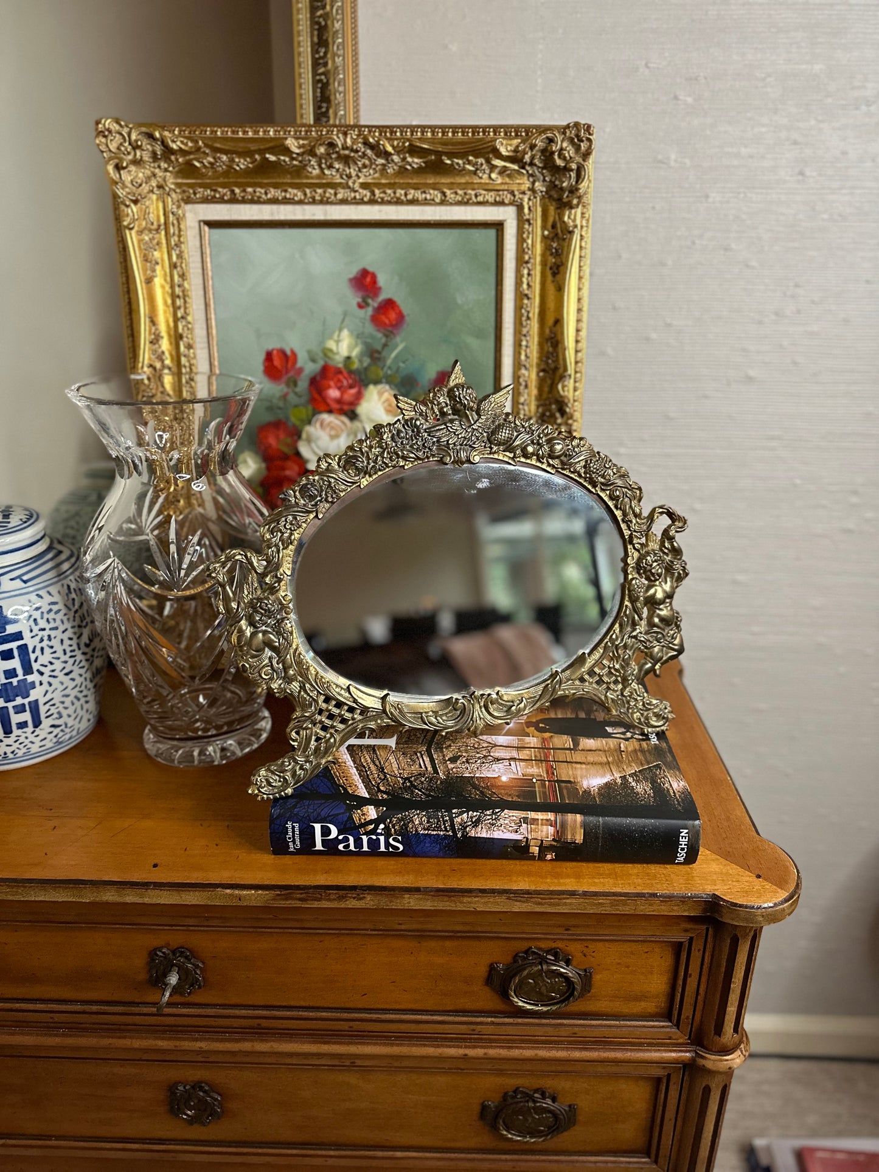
Q: Is the brass cherub vanity mirror more than 150 mm in width? True or false?
A: true
Q: teleop here, will the crystal cut-glass vase fit between the pads at 100 mm open? True or false?
A: false
Q: Of the framed floral painting at [354, 267] and the brass cherub vanity mirror, which has the smaller depth?
A: That's the brass cherub vanity mirror.
